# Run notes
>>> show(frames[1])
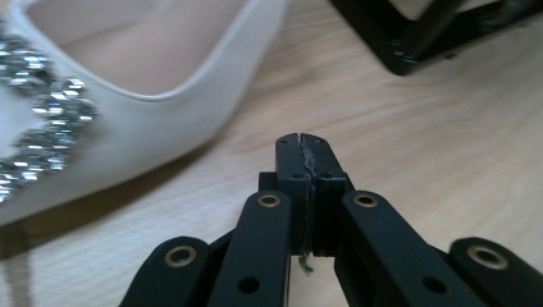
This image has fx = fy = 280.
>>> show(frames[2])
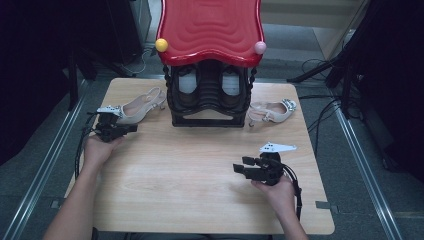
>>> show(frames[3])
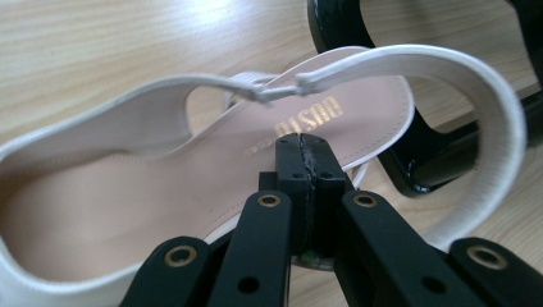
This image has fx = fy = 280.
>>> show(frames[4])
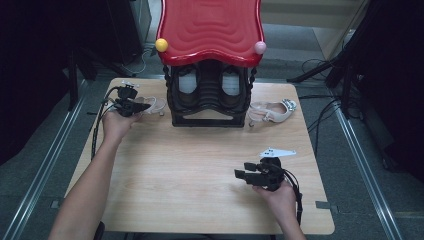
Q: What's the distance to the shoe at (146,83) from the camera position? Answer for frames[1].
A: 139 mm.
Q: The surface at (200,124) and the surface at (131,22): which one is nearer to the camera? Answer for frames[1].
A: The surface at (200,124).
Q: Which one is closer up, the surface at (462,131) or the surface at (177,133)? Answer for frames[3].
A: The surface at (177,133).
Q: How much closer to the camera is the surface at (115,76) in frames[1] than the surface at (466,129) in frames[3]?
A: 63 mm.
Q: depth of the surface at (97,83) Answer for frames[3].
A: 168 mm.
